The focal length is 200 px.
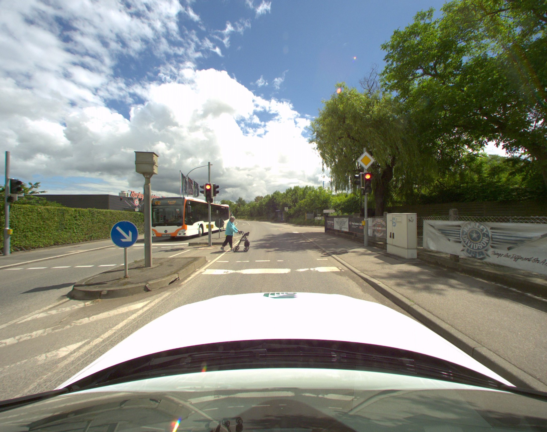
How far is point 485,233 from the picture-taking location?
13.7 ft

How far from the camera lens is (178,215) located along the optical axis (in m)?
16.4

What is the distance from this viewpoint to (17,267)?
675cm

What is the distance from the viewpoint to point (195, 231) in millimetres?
15126

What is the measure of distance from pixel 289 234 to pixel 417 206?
1144 cm

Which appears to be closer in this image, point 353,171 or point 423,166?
point 423,166

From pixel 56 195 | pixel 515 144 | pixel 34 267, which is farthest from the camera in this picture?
pixel 56 195

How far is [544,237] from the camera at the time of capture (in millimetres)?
3284

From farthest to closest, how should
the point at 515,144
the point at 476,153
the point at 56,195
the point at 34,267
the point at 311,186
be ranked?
the point at 311,186
the point at 56,195
the point at 476,153
the point at 515,144
the point at 34,267

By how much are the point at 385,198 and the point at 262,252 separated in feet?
53.0

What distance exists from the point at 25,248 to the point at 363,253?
1457 cm

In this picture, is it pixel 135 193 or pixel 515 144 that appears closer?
pixel 515 144

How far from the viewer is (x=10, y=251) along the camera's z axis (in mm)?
8431

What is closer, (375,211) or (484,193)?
(484,193)

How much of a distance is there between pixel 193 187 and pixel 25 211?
24544 millimetres

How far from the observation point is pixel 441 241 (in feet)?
17.5

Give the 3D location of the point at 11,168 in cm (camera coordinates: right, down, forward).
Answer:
(-1104, -188, 849)

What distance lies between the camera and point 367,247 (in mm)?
8375

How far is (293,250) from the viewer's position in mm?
8837

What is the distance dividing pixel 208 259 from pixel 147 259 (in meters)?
1.88

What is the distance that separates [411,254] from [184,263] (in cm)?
677

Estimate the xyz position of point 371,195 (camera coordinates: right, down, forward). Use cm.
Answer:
(989, -198, 2138)

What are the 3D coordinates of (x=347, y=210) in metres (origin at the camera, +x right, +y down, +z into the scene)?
(12.26, -0.71, 35.87)
